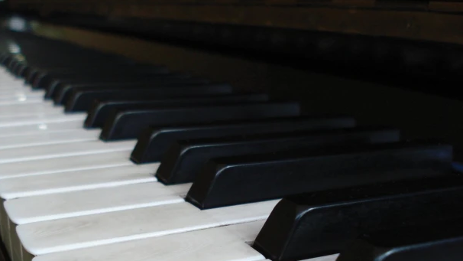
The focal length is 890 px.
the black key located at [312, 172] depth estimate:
246 mm
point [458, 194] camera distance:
219 mm
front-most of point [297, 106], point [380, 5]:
point [380, 5]
